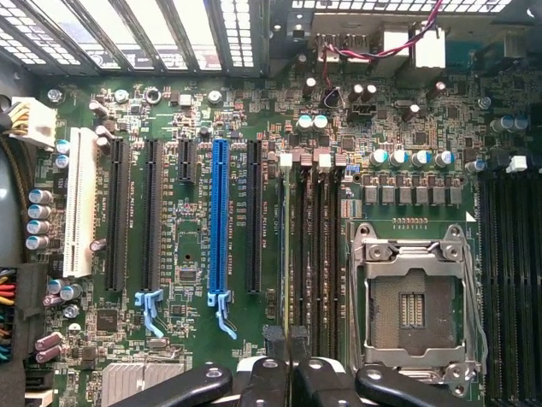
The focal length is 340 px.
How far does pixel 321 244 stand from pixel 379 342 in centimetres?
6.7

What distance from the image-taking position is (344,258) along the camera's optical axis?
8.01 inches

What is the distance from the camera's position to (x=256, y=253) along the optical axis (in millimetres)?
199

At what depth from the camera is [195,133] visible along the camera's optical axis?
21.0cm

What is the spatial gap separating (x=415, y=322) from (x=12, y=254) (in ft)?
0.793

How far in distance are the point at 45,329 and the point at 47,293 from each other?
2.2 centimetres

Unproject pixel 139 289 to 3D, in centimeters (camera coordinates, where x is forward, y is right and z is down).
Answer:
(20.1, -7.9, 5.2)

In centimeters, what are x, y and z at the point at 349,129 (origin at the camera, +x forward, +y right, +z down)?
(21.2, 4.9, -4.6)

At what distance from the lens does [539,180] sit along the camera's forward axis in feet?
0.679

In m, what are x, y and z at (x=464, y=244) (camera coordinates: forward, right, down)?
(0.205, 0.119, 0.025)

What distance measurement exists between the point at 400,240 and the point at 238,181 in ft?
0.345

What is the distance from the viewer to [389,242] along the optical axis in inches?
7.97

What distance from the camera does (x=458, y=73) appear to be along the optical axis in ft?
0.709

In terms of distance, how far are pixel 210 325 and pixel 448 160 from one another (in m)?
0.174

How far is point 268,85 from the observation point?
0.700ft

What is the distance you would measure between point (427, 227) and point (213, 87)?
160 mm

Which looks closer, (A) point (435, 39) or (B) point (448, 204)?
(A) point (435, 39)

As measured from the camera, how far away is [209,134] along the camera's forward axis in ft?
0.689

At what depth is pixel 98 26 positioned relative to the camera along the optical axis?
0.163 m
